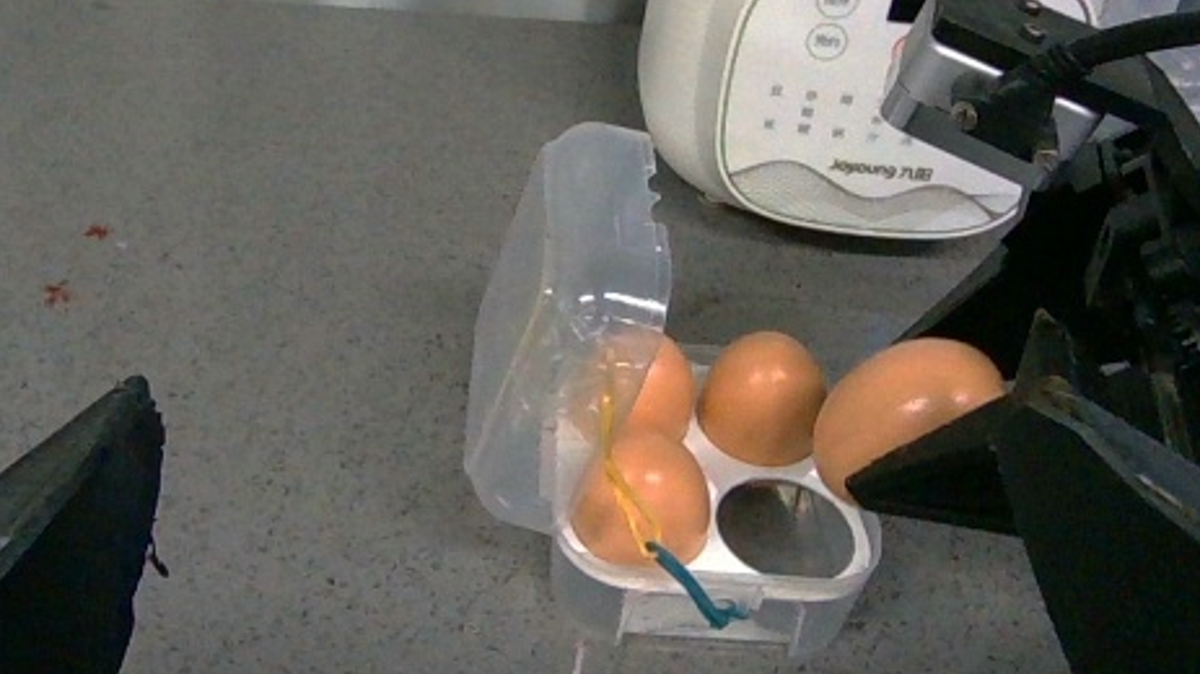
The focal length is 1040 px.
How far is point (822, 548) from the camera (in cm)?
32.1
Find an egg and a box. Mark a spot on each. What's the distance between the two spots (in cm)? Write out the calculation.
Egg: pixel (918, 384), depth ≈ 27.2 cm
Box: pixel (584, 273), depth ≈ 23.8 cm
Difference in the image plane ≈ 9.7 cm
Depth difference = 27.2 - 23.8 = 3.4 cm
Straight-line distance = √(difference in the image plane² + depth difference²) = √(9.7² + 3.4²) = 10.3 cm
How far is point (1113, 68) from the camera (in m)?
0.24
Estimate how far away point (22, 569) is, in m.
0.07
